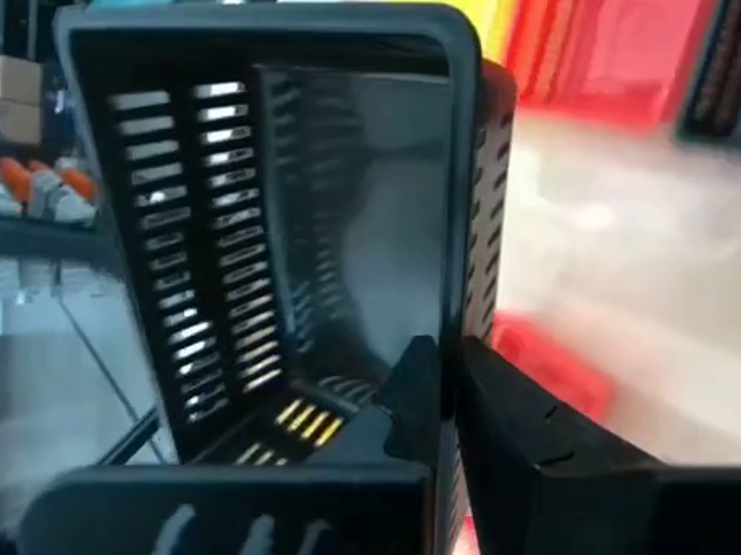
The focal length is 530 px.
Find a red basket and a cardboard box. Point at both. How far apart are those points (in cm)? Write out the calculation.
Red basket: at (607, 28), depth: about 34.0 cm
Cardboard box: at (5, 78), depth: about 303.5 cm
Gap in the image plane: about 258.3 cm
Depth gap = 303.5 - 34.0 = 269.5 cm
Total distance = sqrt(gap in the image plane^2 + depth gap^2) = sqrt(258.3^2 + 269.5^2) = 373.3 cm
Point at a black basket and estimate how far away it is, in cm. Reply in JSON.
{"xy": [296, 126], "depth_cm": 16.3}
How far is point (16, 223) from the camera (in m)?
0.550
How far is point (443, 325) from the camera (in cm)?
9.6
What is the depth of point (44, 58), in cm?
322.5
